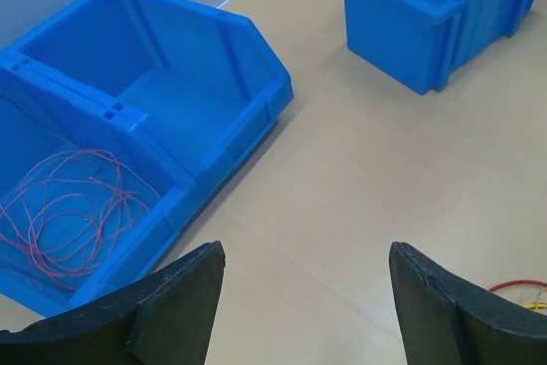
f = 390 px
- the blue bin seen at x=186, y=69 max extent: 25.1 cm
